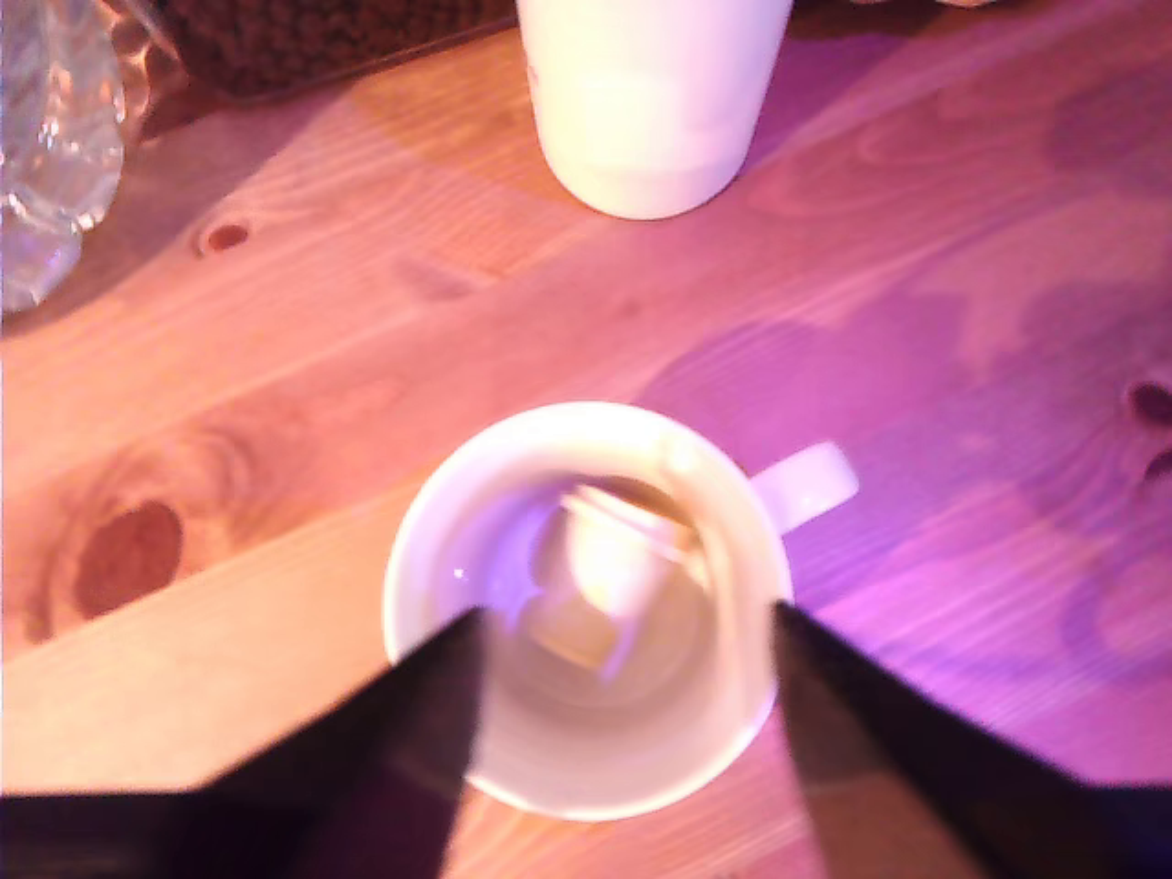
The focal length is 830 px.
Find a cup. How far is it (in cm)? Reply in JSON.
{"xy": [575, 746], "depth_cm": 18.2}
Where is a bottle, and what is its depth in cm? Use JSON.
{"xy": [63, 99], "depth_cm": 23.3}
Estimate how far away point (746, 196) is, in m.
0.263
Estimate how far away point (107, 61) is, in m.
0.254
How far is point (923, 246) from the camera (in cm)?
25.8
